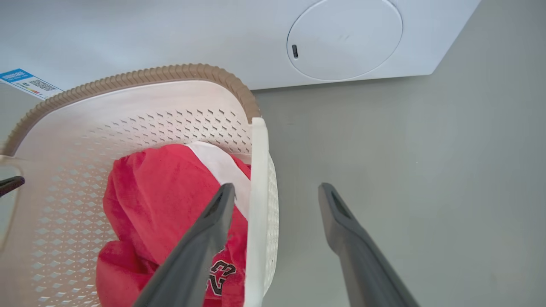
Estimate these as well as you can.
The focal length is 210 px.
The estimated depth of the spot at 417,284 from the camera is 214 millimetres.
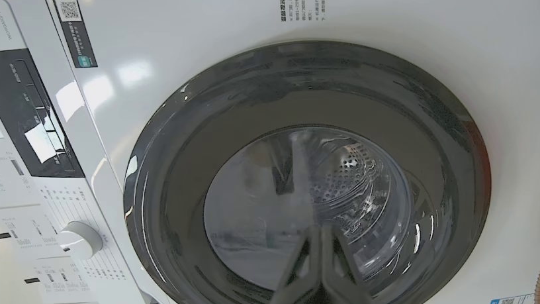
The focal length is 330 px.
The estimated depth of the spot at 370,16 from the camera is 321 millimetres.
